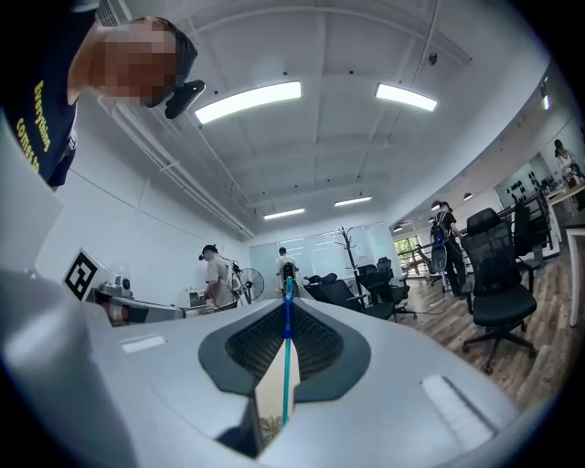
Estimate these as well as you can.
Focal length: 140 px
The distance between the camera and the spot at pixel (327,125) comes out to 2.46 m.
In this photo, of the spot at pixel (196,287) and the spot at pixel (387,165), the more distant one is the spot at pixel (387,165).
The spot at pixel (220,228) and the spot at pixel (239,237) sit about 1.24 m from each other.
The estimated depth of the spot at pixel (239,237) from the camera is 5.00 m.
